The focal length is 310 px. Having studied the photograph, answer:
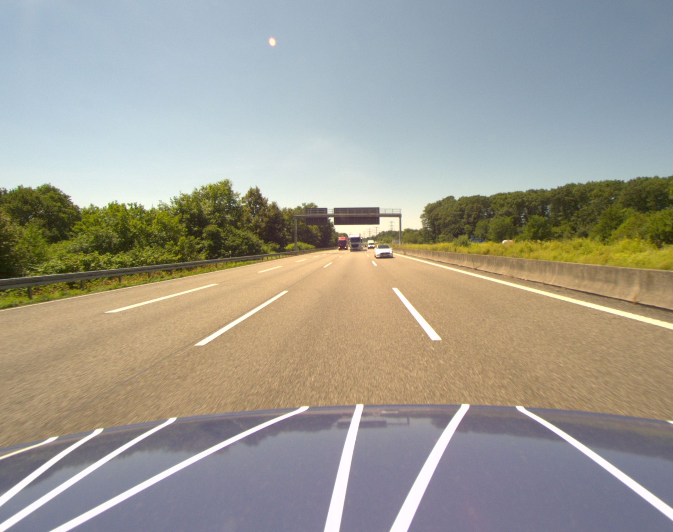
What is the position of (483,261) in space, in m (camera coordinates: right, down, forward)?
(7.48, -0.25, 15.25)

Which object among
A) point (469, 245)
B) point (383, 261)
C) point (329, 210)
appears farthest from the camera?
point (329, 210)

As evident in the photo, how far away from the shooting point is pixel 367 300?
29.9 feet

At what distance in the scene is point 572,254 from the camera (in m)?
11.2

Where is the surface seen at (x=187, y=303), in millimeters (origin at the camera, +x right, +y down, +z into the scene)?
(-4576, 1150, 10228)

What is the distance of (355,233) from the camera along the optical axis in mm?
73294

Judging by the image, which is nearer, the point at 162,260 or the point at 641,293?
the point at 641,293

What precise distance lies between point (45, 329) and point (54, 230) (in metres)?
98.8

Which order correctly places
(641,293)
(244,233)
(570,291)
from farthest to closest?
1. (244,233)
2. (570,291)
3. (641,293)

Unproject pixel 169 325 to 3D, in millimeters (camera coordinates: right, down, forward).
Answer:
(-3668, 1297, 7324)

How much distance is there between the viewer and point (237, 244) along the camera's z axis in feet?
113

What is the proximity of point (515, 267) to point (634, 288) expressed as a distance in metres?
5.34

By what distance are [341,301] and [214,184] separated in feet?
123

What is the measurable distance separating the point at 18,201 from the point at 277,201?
66.1 metres

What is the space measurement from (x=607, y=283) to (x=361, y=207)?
52852 millimetres

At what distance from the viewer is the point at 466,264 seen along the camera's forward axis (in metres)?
17.7

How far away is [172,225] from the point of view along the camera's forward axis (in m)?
25.7

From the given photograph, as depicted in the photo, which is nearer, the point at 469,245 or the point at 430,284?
the point at 430,284

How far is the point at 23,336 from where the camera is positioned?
708 centimetres

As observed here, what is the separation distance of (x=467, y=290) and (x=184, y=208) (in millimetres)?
32935

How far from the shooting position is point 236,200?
144 feet

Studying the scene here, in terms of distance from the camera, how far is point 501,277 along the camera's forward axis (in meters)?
13.0

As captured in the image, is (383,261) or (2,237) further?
(383,261)
